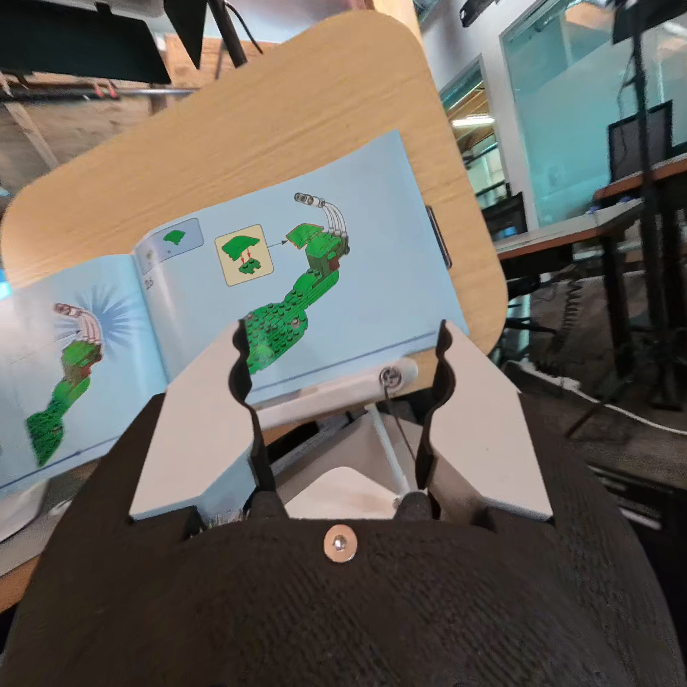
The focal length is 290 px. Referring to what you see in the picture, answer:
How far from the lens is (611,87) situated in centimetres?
242.2

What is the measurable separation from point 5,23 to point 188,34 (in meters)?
0.196

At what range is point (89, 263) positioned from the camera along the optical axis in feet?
0.644

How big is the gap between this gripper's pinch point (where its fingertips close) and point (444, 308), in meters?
0.059

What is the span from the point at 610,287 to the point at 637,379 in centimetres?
43.9

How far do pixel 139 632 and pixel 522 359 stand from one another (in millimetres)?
2170

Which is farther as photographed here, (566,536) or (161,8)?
(161,8)

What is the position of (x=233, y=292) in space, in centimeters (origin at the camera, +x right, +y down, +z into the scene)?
(-6.6, -3.0, 17.3)

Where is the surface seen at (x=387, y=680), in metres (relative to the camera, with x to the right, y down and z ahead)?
(0.006, 0.043, 0.037)

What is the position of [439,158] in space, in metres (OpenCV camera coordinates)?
(0.056, -0.107, 0.167)

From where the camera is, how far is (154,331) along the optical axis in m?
0.199

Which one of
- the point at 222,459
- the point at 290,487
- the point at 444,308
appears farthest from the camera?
the point at 290,487

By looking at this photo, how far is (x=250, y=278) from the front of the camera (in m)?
0.173

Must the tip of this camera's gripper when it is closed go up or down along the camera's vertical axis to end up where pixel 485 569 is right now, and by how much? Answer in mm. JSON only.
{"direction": "down", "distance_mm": 50}

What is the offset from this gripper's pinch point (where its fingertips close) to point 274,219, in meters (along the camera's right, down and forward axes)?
(-0.041, -0.061, 0.021)

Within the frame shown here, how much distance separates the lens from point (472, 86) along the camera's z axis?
125.75 inches

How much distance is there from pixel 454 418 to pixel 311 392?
97mm

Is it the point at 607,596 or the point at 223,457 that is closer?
the point at 607,596

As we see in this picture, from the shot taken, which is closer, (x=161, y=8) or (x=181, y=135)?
(x=181, y=135)

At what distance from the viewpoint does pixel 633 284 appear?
2.418m

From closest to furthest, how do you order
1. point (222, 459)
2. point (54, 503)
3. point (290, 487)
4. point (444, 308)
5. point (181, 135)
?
point (222, 459)
point (444, 308)
point (181, 135)
point (290, 487)
point (54, 503)

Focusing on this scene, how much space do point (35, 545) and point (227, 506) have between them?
416 mm

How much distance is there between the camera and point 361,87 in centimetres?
17.3

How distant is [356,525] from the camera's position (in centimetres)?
5.2

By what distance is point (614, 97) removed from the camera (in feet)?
7.977

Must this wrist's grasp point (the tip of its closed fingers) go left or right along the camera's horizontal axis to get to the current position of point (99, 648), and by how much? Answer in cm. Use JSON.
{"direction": "left", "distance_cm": 3.3}

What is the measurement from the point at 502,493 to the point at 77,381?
10.49 inches
